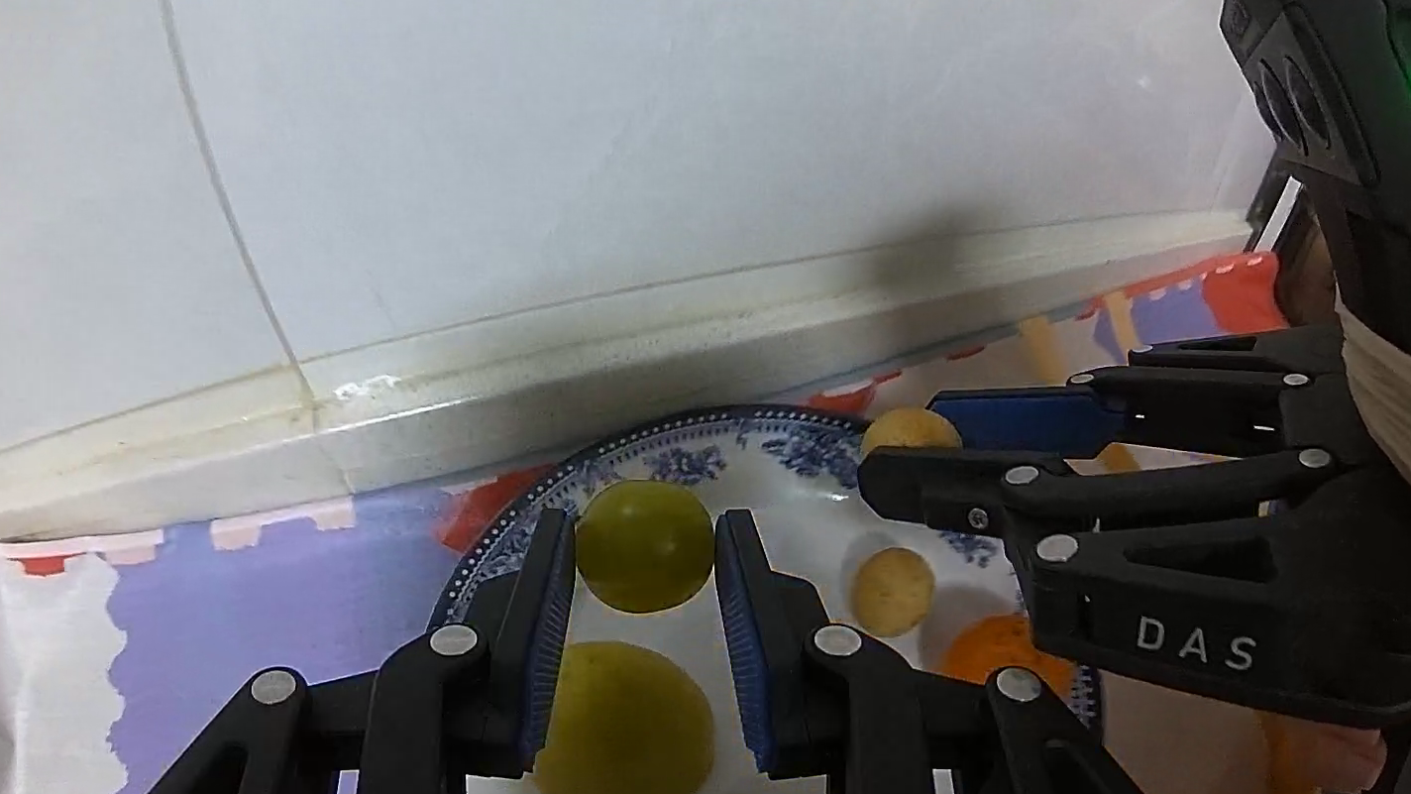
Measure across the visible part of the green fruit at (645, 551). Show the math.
Physical size ≈ 2.8 cm
Edge pixels: (645, 480), (645, 614)
Size in pixels = 614 − 480 = 134 px
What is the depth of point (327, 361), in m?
0.18
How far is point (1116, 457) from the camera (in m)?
0.22
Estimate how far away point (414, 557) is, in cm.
18.9
